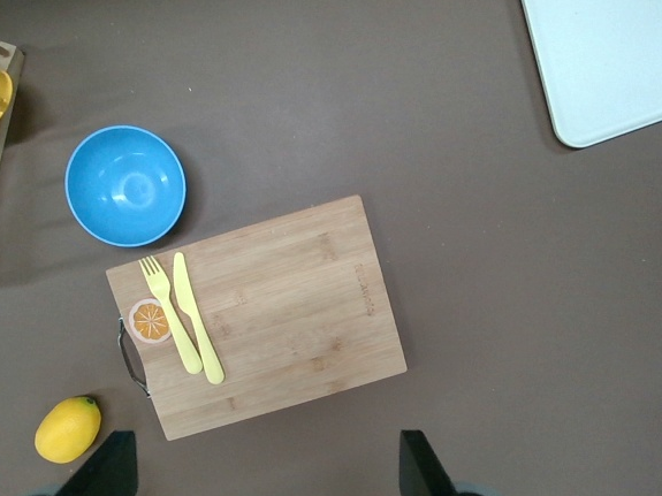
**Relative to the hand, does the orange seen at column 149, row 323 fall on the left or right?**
Left

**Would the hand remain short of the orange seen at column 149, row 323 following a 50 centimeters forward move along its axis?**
No

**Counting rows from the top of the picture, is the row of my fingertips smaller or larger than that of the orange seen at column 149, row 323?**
Larger

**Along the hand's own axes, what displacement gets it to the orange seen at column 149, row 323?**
Left by 17.5 centimeters / down by 3.7 centimeters / forward by 39.0 centimeters

